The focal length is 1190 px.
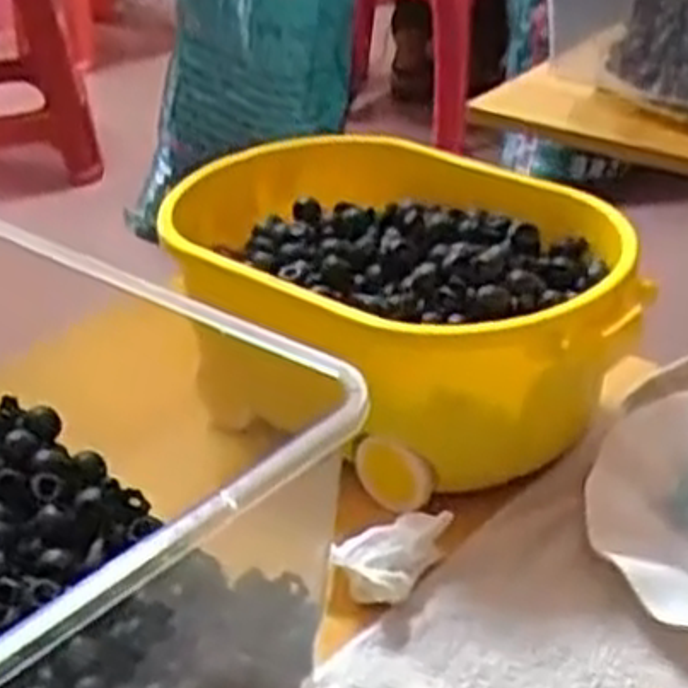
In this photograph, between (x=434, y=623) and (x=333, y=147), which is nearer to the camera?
(x=434, y=623)

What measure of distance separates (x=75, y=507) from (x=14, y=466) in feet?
0.114

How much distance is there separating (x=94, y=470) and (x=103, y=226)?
5.768 ft

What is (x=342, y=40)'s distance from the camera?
5.691 ft

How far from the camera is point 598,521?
0.518 metres

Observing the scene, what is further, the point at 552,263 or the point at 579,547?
the point at 552,263

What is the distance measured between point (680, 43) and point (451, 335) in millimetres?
648

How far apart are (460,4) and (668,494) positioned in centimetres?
182.8

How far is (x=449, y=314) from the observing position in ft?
1.806

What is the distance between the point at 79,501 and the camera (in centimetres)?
47.0

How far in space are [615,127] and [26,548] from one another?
27.19 inches

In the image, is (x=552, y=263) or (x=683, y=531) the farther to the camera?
(x=552, y=263)

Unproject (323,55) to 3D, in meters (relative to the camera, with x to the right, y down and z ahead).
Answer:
(-0.028, -0.409, 1.744)

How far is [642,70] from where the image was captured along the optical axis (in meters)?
1.067

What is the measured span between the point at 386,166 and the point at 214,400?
0.161 meters

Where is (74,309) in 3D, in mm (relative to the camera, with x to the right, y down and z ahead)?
(-471, -57, 2119)

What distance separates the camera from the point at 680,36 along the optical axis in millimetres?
1018

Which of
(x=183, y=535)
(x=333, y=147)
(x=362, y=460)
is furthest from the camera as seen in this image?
(x=333, y=147)

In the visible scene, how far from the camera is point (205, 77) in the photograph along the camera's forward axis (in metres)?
1.800

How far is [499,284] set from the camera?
1.793 feet

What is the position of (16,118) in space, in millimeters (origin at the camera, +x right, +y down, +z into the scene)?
(-596, -408, 2250)

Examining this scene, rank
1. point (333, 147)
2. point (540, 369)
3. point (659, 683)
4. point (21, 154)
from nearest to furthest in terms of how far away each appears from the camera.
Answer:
point (659, 683) < point (540, 369) < point (333, 147) < point (21, 154)

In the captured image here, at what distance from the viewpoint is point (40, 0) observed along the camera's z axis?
2.150 meters
